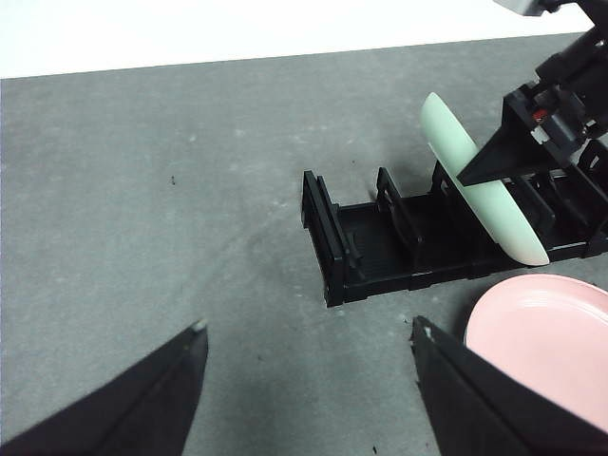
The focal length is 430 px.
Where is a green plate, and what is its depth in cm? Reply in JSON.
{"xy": [484, 190], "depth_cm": 34.6}
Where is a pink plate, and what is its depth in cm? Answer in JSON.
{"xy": [551, 332], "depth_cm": 42.1}
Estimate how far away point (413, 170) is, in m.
0.57
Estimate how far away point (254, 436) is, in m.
0.35
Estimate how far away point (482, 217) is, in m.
0.37
